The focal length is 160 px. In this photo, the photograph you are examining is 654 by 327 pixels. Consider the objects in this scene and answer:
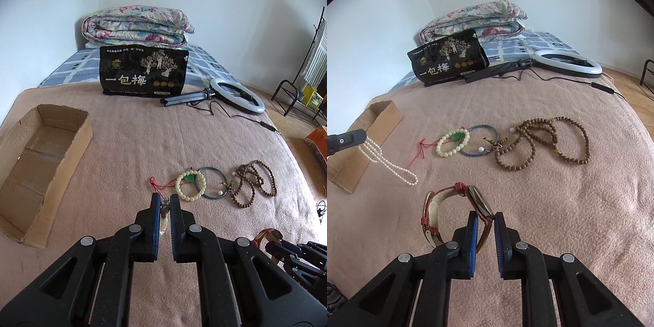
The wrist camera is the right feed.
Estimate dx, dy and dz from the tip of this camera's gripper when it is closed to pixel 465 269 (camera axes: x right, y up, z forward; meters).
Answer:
(-0.007, -0.005, -0.065)

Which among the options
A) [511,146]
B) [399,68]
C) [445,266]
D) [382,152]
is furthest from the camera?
[399,68]

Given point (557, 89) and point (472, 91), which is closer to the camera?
point (557, 89)

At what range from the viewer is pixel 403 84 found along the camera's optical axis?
608mm

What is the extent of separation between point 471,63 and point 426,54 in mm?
154

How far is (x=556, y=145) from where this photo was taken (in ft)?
0.734

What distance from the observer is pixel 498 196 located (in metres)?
0.195

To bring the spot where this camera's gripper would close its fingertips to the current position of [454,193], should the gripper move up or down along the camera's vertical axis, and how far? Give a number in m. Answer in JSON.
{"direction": "up", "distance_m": 0.021}

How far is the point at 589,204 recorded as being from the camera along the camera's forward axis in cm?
16.6

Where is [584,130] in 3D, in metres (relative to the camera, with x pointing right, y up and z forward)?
(0.158, 0.058, 0.224)

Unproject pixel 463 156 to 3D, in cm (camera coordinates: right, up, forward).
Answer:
(-4.3, 1.2, 24.5)

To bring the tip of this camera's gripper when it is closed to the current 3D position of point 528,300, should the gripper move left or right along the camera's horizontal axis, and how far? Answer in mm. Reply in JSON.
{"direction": "right", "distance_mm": 20}

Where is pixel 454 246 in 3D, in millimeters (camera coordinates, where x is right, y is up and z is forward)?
(-19, -45, 74)

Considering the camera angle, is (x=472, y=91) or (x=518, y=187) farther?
(x=472, y=91)

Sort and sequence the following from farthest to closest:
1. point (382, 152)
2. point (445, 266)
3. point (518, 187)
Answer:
1. point (382, 152)
2. point (518, 187)
3. point (445, 266)

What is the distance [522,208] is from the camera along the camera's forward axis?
0.182m

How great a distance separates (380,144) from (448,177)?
244mm

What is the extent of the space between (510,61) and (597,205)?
1.776 ft

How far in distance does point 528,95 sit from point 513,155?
0.579ft

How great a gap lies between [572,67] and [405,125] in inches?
19.03

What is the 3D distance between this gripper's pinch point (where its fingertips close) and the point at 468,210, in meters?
0.072

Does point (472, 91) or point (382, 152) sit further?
point (472, 91)

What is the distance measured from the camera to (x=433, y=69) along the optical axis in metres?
0.401

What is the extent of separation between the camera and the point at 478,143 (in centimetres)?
25.5

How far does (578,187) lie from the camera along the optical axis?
18.3cm

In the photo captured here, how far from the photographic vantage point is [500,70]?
39.3 centimetres

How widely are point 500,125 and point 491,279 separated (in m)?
0.238
